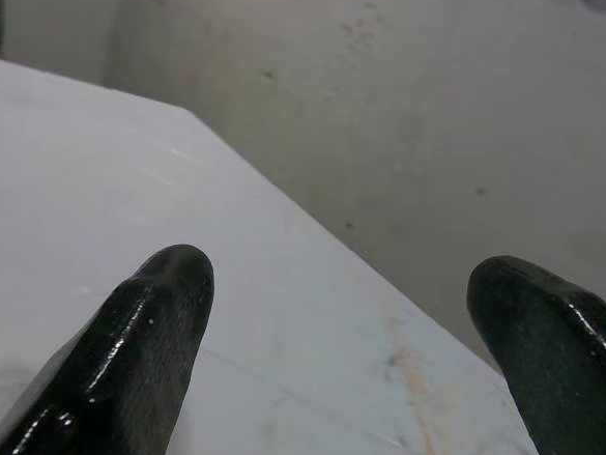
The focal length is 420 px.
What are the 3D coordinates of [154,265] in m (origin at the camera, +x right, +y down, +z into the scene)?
(-0.030, 0.008, 0.087)

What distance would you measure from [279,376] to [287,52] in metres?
0.83

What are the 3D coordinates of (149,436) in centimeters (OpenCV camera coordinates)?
(-2.5, 3.4, 6.9)

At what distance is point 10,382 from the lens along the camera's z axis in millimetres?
189

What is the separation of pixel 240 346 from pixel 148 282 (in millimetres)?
204

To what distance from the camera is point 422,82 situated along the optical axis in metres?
0.81

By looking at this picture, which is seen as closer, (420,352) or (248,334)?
(248,334)

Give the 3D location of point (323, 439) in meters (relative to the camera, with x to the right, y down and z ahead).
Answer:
(0.011, 0.116, 0.226)

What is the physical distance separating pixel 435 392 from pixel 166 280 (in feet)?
0.93

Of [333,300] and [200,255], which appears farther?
[333,300]

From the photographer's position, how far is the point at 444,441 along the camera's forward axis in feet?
0.87

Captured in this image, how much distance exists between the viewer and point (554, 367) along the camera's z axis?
72 mm

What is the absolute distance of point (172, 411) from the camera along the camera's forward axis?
79mm

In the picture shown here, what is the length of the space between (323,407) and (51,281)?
181 millimetres

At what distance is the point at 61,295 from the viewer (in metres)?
0.25

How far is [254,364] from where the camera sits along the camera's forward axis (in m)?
0.26

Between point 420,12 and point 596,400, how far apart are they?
2.916ft

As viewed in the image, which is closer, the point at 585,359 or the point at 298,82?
the point at 585,359

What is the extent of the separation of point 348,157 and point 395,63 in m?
0.20

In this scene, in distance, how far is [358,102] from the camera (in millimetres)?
840

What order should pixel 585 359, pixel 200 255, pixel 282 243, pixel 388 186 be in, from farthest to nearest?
pixel 388 186 → pixel 282 243 → pixel 200 255 → pixel 585 359

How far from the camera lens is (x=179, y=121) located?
0.75 meters

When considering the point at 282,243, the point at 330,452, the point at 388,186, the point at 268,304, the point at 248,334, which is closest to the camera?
the point at 330,452
